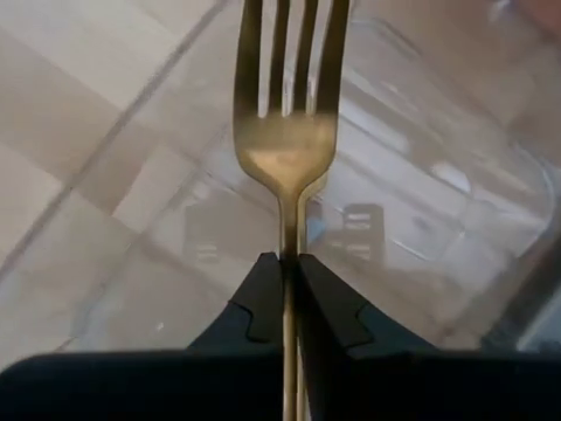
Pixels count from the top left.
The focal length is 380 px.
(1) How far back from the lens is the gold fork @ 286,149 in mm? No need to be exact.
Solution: About 110 mm.
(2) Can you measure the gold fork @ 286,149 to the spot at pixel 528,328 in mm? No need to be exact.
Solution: About 140 mm.
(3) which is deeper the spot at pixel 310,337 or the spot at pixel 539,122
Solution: The spot at pixel 539,122.
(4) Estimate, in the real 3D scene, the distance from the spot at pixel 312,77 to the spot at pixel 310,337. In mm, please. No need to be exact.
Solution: About 73 mm.
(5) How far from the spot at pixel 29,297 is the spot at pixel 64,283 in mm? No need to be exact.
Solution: About 21 mm.
